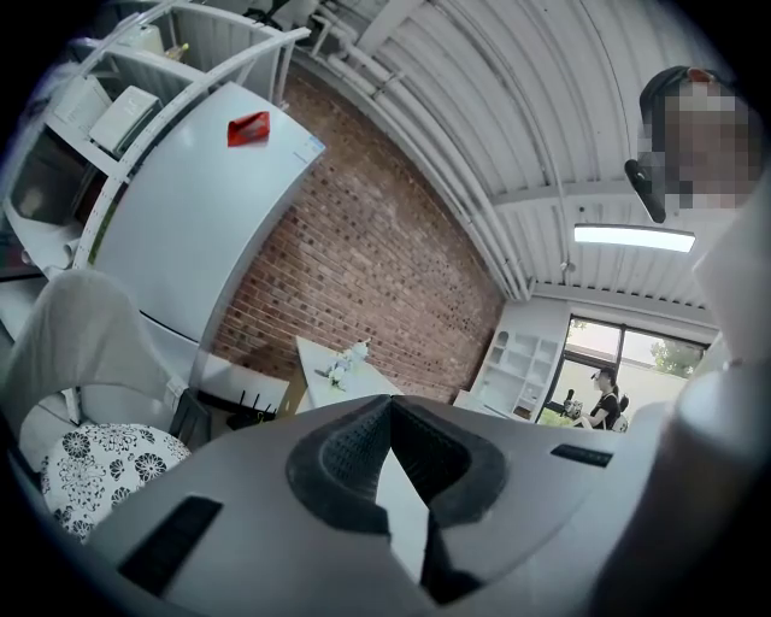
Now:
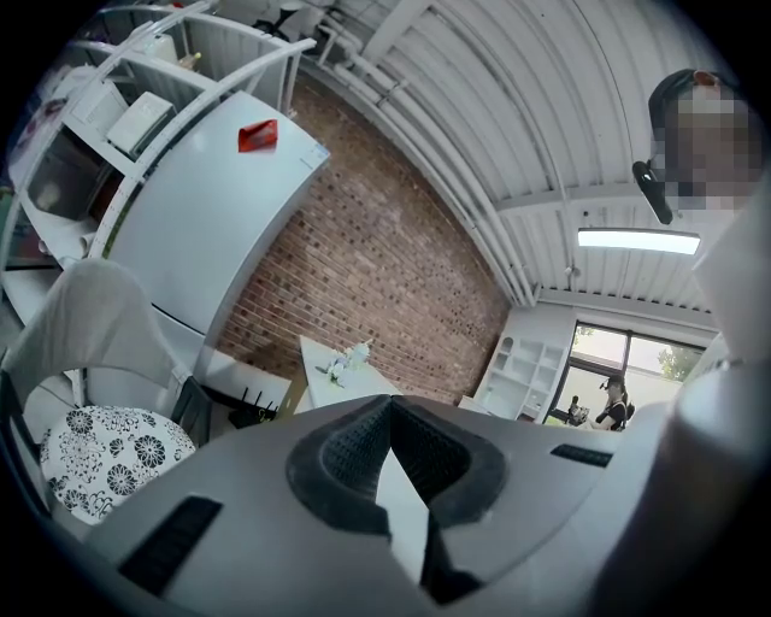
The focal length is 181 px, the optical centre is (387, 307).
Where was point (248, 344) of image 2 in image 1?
[244, 346]
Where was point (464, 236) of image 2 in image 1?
[460, 231]
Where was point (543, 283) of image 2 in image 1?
[538, 278]
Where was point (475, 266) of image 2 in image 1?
[470, 261]
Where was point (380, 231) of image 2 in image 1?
[375, 227]
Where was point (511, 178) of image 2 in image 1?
[507, 173]
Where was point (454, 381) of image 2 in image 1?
[451, 376]
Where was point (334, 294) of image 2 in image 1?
[330, 292]
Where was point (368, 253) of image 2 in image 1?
[363, 250]
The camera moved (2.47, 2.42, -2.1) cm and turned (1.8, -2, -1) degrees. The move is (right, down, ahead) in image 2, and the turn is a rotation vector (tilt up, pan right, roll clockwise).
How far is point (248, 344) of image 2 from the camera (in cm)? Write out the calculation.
In image 1: (244, 346)
Lens distortion: too large to triangulate
Depth ≈ 105.3 cm
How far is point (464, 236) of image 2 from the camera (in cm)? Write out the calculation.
In image 1: (460, 231)
Lens distortion: small
With the camera's turn undone = (460, 231) rotated by (-1.8, 2, 1) degrees = (468, 238)
Disparity in x = 468 - 464 = 4 px, too small to triangulate
Depth ≈ 202.0 cm
